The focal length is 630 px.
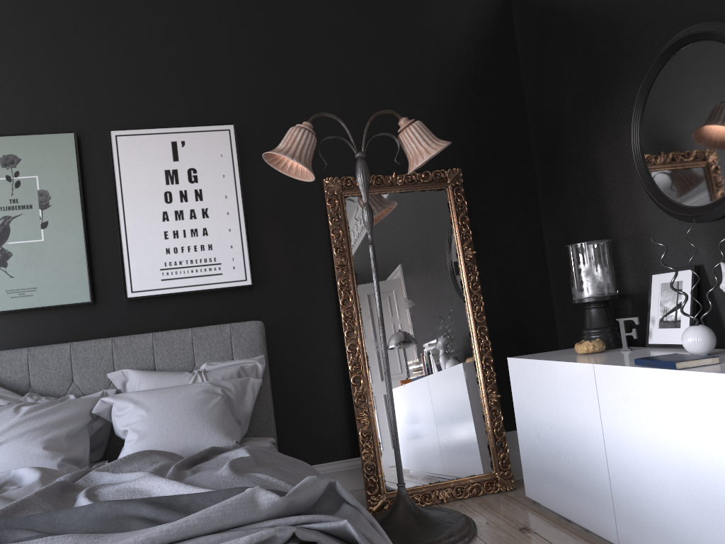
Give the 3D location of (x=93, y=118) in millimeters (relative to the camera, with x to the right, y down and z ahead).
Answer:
(-1692, -1045, 3954)

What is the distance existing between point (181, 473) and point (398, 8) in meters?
3.46

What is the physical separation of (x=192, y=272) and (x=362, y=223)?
45.3 inches

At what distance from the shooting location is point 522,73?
15.1 feet

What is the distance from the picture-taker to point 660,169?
3256 mm

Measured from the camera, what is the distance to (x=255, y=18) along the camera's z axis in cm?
423

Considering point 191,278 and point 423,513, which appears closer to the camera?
point 423,513

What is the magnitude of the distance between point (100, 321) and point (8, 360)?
1.77 ft

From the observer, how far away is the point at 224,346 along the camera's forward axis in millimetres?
3843

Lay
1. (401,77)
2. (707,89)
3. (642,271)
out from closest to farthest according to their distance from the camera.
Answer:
(707,89)
(642,271)
(401,77)

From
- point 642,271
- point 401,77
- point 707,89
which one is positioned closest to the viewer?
point 707,89

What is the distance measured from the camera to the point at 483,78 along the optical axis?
454 centimetres

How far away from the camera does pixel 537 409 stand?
11.6ft

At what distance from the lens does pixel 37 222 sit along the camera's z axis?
3.79m

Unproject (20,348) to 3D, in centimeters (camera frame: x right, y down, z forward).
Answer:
(-205, 38, 376)

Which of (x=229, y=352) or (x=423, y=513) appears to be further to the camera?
(x=229, y=352)

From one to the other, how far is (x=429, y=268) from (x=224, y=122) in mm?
1652

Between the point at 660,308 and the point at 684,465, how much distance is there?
1131 millimetres

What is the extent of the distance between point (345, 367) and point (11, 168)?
2.38 metres

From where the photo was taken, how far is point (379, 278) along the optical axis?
417 centimetres

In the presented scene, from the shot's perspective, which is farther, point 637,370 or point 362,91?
point 362,91

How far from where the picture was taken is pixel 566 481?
3.30 metres

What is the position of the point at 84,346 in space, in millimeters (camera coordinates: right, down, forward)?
(-1635, 361, 3693)
